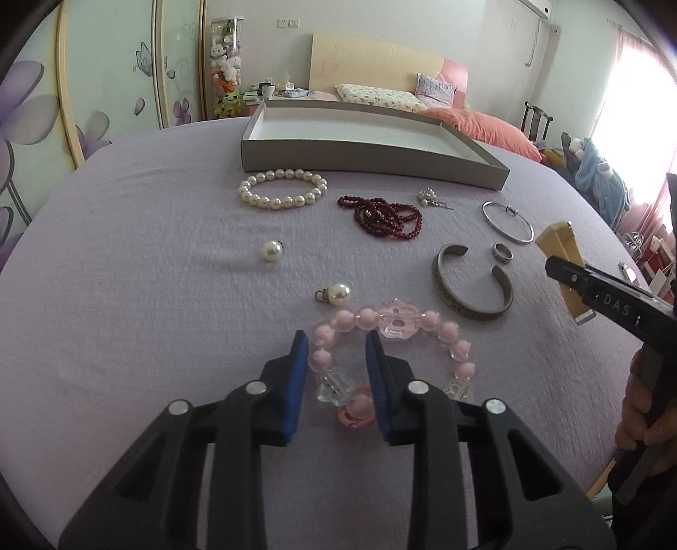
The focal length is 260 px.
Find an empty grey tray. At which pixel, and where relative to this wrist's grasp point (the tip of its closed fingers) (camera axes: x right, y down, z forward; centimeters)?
(368, 158), offset (3.2, -15.3, 11.1)

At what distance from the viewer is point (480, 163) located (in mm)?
255

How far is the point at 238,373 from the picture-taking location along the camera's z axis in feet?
0.376

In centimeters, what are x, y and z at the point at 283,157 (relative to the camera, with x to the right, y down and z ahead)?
(-5.2, -11.4, 22.9)

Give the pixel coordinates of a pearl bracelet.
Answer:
(282,192)

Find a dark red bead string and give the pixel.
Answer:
(387,217)

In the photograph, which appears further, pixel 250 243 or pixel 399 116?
pixel 399 116

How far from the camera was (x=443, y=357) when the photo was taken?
0.432 ft

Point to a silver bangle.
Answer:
(508, 221)

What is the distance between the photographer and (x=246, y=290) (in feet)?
0.482

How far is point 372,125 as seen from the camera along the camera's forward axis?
0.376 meters

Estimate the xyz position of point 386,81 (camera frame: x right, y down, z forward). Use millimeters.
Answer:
(425, -1665, 1736)

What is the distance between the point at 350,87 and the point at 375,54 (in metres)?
0.425

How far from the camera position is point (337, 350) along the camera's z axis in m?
0.130

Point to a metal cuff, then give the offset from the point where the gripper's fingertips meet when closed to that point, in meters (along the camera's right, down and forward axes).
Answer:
(470,291), offset (0.095, -0.024, 0.037)

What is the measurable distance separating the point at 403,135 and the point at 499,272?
11.67 inches

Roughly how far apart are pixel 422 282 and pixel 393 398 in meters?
0.108

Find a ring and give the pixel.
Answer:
[502, 253]

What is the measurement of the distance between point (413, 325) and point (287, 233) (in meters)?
0.106

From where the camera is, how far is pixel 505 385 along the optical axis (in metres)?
0.123

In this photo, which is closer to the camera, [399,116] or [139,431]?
[139,431]

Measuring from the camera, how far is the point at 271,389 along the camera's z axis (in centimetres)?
7.5
